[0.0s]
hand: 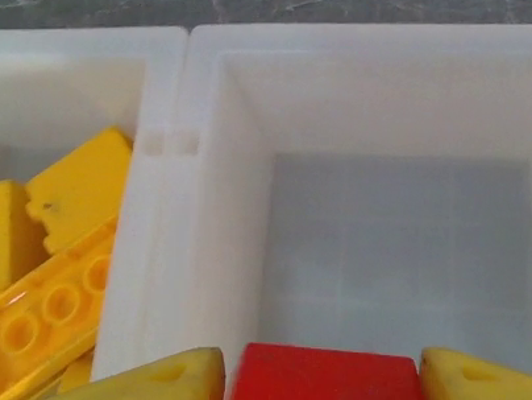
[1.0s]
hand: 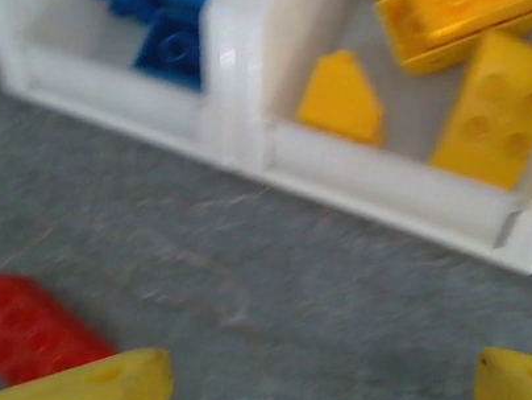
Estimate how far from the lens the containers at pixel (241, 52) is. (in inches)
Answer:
6.8in.
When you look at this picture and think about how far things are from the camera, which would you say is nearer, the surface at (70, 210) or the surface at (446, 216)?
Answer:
The surface at (446, 216).
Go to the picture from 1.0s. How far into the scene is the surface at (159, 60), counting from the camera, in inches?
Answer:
9.5in.
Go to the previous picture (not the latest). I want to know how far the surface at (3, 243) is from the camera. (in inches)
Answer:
7.4in.
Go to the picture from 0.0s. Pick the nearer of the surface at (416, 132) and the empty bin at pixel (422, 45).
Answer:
The empty bin at pixel (422, 45).
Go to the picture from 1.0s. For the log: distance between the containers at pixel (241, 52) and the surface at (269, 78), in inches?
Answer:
0.7in.
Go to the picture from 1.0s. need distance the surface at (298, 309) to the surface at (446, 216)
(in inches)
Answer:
3.1in.
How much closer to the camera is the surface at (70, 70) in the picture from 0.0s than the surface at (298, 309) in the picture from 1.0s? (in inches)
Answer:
2.6in.
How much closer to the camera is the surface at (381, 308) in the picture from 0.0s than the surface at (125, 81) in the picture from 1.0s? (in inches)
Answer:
1.1in.
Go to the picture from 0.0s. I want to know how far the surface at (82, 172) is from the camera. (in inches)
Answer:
7.5in.
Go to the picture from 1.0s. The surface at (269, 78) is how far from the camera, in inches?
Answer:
7.3in.
